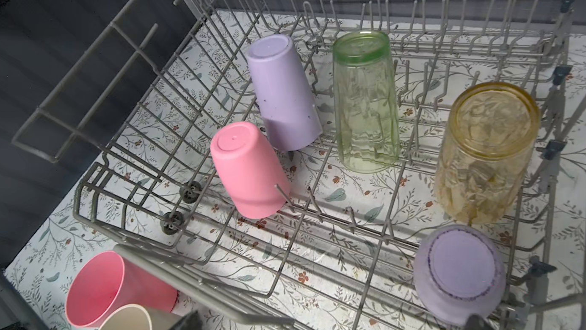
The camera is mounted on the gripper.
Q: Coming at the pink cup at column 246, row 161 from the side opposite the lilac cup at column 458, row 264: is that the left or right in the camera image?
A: Left.
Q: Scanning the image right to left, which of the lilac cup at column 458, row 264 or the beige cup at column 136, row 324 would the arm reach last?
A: The beige cup.
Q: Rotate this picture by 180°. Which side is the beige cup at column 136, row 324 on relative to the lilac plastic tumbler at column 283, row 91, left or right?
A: Right.
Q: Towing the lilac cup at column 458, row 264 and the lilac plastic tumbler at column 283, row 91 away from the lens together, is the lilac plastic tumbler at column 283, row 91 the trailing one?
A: No.
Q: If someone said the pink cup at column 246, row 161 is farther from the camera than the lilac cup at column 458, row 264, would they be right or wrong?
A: Right.
